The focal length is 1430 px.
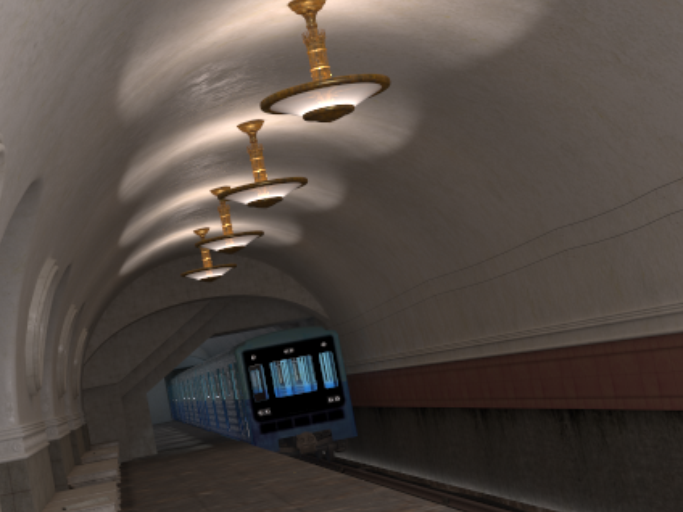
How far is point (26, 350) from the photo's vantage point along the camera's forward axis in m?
12.0

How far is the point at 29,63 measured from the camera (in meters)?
7.06

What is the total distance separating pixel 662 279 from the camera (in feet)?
41.1

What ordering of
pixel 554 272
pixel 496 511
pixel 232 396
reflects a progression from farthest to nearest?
pixel 232 396, pixel 496 511, pixel 554 272

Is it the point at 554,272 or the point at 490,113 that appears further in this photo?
the point at 554,272

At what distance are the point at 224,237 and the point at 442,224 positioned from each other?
11.1 feet

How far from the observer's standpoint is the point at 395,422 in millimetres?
26460

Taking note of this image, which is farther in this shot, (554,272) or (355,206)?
(355,206)

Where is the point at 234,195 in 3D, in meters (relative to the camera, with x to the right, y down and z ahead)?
(-1.16, -0.65, 15.35)

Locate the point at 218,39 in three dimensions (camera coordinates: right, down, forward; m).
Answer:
(-0.97, -1.70, 11.14)

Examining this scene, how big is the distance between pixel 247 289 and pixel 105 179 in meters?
16.4

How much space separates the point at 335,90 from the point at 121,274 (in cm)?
1554

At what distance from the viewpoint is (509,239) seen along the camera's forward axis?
635 inches

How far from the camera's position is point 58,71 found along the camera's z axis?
7.96 metres

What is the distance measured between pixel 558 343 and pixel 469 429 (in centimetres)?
542

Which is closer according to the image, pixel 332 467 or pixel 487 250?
pixel 487 250

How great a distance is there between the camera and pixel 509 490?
19.3m

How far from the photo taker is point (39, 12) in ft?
21.6

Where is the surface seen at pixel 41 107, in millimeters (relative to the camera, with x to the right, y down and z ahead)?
(-1718, -852, 8088)

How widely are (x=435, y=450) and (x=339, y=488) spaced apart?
911 centimetres

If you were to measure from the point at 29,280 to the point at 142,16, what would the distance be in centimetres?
325

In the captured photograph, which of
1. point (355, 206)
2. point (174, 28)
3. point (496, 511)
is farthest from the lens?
point (355, 206)

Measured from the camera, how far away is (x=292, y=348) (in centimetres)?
2916
